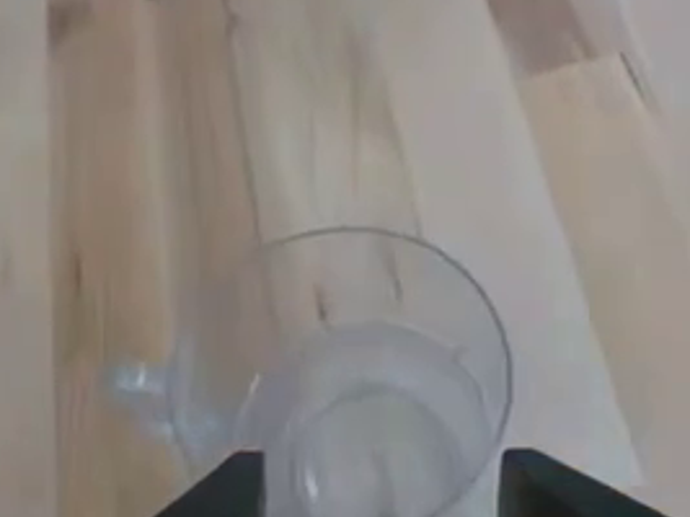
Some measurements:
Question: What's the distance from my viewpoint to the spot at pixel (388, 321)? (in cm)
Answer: 26.7 centimetres

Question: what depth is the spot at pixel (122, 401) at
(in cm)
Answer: 27.0 centimetres

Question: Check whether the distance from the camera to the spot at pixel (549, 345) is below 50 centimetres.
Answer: Yes

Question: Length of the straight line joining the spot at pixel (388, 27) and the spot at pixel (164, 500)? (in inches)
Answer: 7.7 inches

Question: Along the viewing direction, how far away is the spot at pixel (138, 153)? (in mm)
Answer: 319 millimetres

